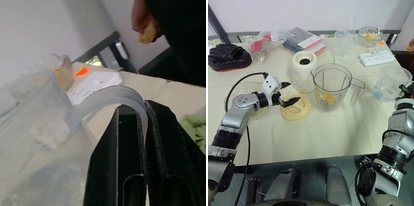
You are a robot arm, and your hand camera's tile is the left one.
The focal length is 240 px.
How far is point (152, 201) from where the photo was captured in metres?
0.065

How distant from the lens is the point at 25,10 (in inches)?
31.44

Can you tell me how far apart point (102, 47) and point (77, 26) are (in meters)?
0.120

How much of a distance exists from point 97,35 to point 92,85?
0.458 metres

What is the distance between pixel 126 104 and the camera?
84mm

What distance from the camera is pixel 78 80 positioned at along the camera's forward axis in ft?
1.923

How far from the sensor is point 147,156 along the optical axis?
0.072m

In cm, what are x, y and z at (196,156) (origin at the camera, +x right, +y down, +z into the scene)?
(2.7, 1.6, 6.7)

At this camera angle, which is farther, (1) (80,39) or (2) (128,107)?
(1) (80,39)

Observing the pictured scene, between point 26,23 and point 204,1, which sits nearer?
point 204,1

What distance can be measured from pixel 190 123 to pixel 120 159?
21.4cm

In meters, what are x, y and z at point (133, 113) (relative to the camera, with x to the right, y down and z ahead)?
(0.010, 0.004, 0.079)

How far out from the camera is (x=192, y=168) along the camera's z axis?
63 millimetres

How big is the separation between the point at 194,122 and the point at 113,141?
211 mm

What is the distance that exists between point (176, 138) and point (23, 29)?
827mm

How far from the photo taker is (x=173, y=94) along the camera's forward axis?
35.9 cm

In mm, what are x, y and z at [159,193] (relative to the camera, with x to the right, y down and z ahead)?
(15, 24, 61)

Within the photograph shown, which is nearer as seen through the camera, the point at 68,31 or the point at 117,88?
the point at 117,88

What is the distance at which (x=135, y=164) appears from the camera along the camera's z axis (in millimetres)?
62

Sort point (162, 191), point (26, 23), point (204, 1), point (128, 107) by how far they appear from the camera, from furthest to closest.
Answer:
point (26, 23)
point (204, 1)
point (128, 107)
point (162, 191)

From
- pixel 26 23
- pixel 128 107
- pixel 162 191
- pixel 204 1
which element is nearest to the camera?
pixel 162 191

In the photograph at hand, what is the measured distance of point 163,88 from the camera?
1.271 feet
